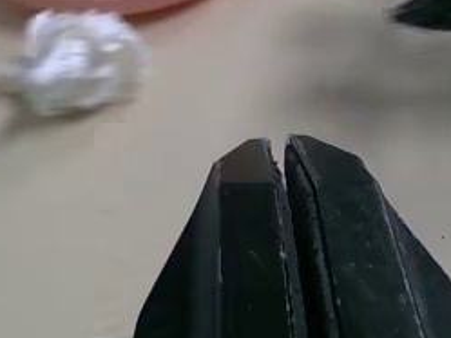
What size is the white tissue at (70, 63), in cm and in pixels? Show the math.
True size ≈ 6.6 cm
Endpoints: (14, 62), (146, 66)
Apparent size = √((146 - 14)² + (66 - 62)²) = 132 px
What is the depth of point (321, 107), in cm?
33.9
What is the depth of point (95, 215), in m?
0.297
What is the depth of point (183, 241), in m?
0.074
